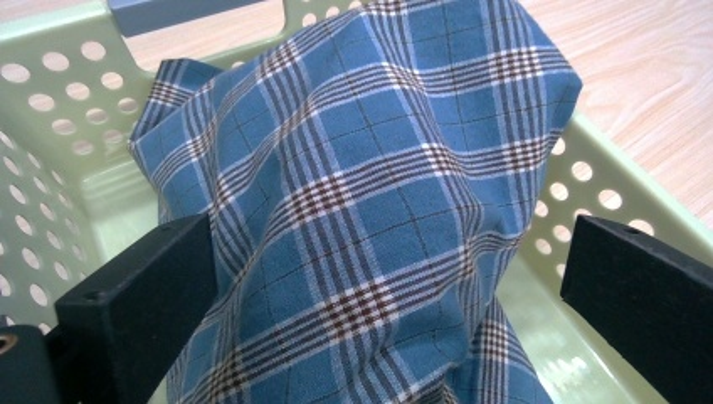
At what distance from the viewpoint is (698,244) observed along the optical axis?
0.406 ft

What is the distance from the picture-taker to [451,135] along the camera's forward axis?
130 millimetres

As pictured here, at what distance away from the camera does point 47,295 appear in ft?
0.421

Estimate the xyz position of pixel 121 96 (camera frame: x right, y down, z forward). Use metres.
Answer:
(-0.118, -0.053, 0.182)

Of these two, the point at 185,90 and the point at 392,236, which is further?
the point at 185,90

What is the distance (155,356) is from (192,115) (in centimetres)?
11.8

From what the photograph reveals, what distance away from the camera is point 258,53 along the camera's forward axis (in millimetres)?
203

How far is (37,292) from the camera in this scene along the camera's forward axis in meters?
0.125

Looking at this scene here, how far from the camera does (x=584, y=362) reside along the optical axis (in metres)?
0.178

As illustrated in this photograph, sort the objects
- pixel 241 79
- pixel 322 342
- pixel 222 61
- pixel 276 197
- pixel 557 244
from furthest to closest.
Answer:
pixel 222 61
pixel 557 244
pixel 241 79
pixel 276 197
pixel 322 342

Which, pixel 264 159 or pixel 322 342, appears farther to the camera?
pixel 264 159

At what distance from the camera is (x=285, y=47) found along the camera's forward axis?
13.7 cm

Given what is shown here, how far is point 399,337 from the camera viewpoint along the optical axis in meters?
0.095

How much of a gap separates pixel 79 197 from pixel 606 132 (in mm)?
335

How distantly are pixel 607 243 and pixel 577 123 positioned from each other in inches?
3.29

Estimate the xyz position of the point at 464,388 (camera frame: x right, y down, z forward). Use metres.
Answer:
(0.044, 0.075, 0.147)

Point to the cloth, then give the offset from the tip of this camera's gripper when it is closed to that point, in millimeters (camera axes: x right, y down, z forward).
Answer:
[370, 219], offset (-6, -3, -14)

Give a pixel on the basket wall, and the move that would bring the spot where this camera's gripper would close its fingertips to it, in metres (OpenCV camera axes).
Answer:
(51, 127), offset (-0.157, -0.044, 0.061)

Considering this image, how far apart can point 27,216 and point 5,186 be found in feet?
0.045
